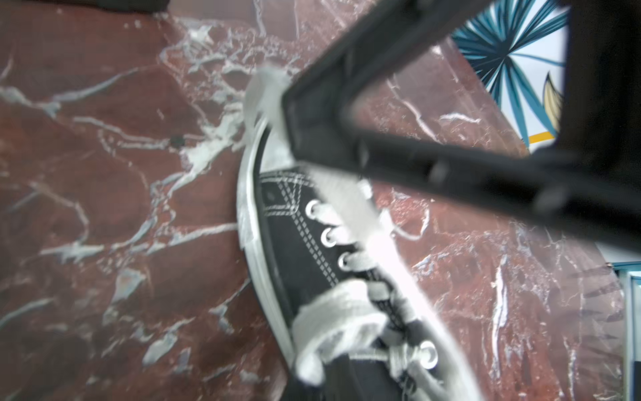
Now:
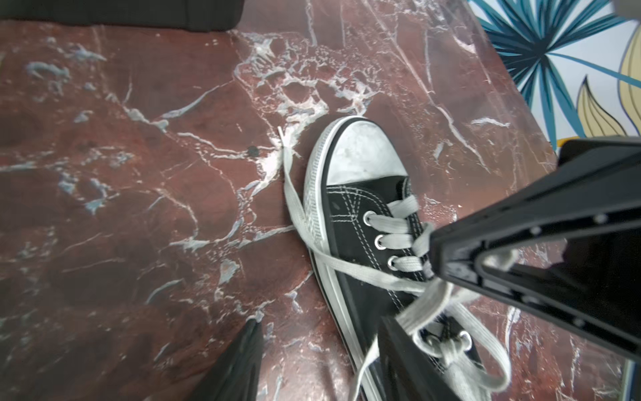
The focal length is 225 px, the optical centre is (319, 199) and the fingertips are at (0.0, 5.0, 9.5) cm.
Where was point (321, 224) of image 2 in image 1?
[252, 220]
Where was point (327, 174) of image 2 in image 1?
[260, 160]
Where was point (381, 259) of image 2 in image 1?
[331, 258]
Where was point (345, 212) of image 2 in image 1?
[282, 203]
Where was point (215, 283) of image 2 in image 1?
[106, 301]
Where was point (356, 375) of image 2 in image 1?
out of view
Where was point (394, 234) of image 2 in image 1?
[344, 226]
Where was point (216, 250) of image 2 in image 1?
[112, 258]
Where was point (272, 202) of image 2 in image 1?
[199, 198]
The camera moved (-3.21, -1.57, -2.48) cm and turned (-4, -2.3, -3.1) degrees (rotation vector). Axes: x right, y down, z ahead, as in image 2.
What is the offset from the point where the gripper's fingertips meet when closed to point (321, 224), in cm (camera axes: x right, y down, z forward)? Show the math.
Match in image 1: (252, 220)
Lens distortion: small
Corrected for the turn = (252, 220) rotated by (4, 2.3, 3.1) degrees = (261, 201)
Parallax in x = 261 - 321 = -60 px
Pixels from centre = 261 - 319 = -58 px
Depth = (focal length * move right - pixels from centre * move ahead) / parallax = (225 * (-3.21) - (-58) * (-2.48)) / (-60) = (-722.25 - 143.84) / (-60) = -866.09 / (-60) = 14.4 cm
Right of the camera = (x - centre x) * depth / focal length = (321 - 319) * 14.4 / 225 = 0.1 cm
Down from the camera = (y - centre y) * depth / focal length = (224 - 199) * 14.4 / 225 = 1.6 cm
Offset = (right, down, depth) - fingertips = (0.1, 1.6, 14.4) - (0.0, 5.0, 9.5) = (0.1, -3.4, 4.9) cm
If I closed now, would that point be between the fingertips? no
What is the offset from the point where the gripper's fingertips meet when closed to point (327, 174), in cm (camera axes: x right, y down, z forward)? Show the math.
Match in image 1: (260, 160)
Lens distortion: small
Corrected for the turn = (260, 160) rotated by (4, 2.3, 3.1) degrees = (271, 141)
Parallax in x = 271 - 327 = -56 px
Pixels from centre = 271 - 319 = -48 px
Depth = (focal length * move right - pixels from centre * move ahead) / parallax = (225 * (-3.21) - (-48) * (-2.48)) / (-56) = (-722.25 - 119.04) / (-56) = -841.29 / (-56) = 15.0 cm
Right of the camera = (x - centre x) * depth / focal length = (327 - 319) * 15.0 / 225 = 0.5 cm
Down from the camera = (y - centre y) * depth / focal length = (174 - 199) * 15.0 / 225 = -1.7 cm
Offset = (right, down, depth) - fingertips = (0.5, -1.7, 15.0) - (0.0, 5.0, 9.5) = (0.5, -6.7, 5.5) cm
If I closed now, would that point be between the fingertips? no
